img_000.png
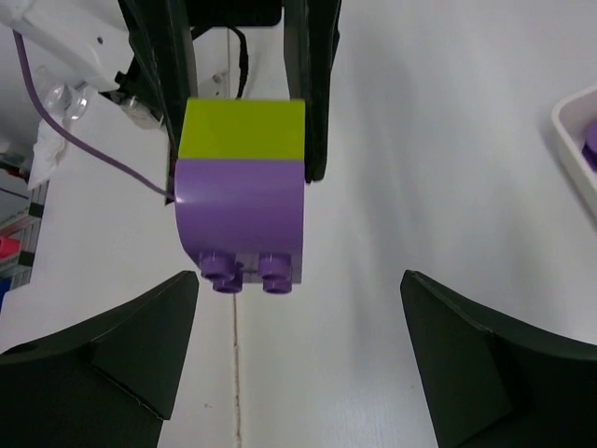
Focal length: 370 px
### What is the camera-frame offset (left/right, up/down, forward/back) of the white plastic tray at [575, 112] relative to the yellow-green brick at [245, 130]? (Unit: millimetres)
225 millimeters right, 65 millimeters up, 189 millimeters forward.

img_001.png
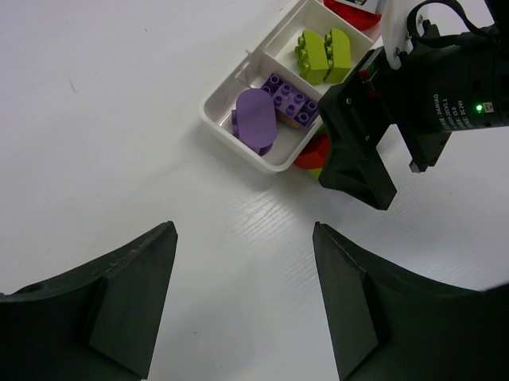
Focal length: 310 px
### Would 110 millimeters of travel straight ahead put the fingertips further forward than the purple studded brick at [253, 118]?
No.

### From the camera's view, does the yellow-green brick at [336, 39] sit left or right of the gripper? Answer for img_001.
Right.

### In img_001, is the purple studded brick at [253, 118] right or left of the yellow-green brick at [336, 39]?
Left.

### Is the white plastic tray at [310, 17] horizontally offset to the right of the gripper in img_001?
Yes.

